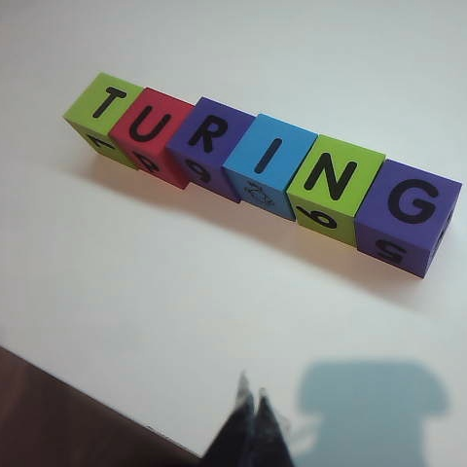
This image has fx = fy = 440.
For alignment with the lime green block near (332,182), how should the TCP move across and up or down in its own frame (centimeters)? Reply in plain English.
You'd move 2.9 centimeters right and 4.2 centimeters down.
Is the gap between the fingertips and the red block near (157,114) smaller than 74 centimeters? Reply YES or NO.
YES
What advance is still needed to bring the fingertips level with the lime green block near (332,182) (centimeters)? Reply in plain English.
20.4 centimeters along the approach axis.
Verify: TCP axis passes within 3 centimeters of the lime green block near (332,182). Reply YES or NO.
NO
